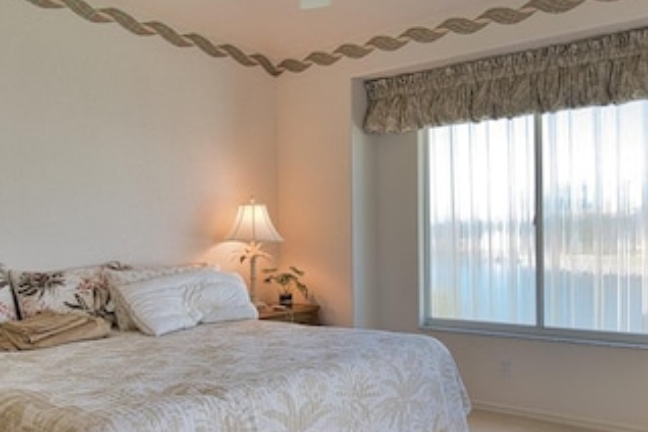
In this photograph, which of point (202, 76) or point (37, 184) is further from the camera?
point (202, 76)

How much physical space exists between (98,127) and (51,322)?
1386 mm

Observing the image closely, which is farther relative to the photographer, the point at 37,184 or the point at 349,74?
the point at 349,74

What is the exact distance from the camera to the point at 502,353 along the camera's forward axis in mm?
3988

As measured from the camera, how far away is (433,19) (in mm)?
4103

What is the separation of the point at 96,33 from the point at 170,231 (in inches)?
50.9

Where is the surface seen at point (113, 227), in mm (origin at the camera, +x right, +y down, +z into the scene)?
(-1291, 77, 3983)

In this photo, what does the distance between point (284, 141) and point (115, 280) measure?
1857mm

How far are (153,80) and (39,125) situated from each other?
818mm

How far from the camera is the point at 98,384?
85.1 inches

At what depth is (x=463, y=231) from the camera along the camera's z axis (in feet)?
14.0

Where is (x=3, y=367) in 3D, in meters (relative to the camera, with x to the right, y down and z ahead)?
(-1.21, 0.58, 2.46)

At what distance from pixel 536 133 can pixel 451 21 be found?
3.02 ft

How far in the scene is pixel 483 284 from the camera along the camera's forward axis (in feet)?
13.6

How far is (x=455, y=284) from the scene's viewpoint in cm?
432

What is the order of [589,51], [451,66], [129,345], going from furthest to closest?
[451,66] → [589,51] → [129,345]

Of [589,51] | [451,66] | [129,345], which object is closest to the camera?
[129,345]

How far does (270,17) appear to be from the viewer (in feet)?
13.8

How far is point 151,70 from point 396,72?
1.65 meters

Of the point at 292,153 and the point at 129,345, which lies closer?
the point at 129,345

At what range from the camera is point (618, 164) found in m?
3.53

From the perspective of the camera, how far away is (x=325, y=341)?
279 centimetres

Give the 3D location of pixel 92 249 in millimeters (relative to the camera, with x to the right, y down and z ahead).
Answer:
(-1381, 211, 3886)
